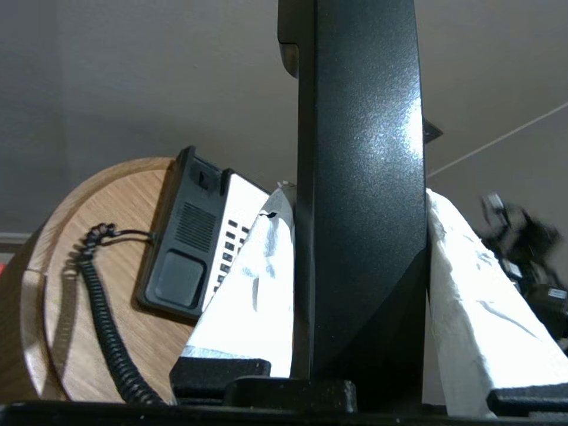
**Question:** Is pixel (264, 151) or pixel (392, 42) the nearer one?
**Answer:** Pixel (392, 42)

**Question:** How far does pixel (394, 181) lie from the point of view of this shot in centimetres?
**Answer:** Approx. 9.6 cm

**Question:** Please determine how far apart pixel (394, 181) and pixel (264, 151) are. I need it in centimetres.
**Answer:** Approx. 64.7 cm

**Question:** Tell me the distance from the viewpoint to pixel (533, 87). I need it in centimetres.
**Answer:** Approx. 75.5 cm

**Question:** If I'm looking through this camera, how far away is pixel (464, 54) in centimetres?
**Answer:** Approx. 61.1 cm

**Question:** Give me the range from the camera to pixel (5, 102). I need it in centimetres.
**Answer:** Approx. 48.7 cm

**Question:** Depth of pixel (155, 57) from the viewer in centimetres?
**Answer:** Approx. 47.6 cm

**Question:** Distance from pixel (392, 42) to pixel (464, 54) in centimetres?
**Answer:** Approx. 61.3 cm

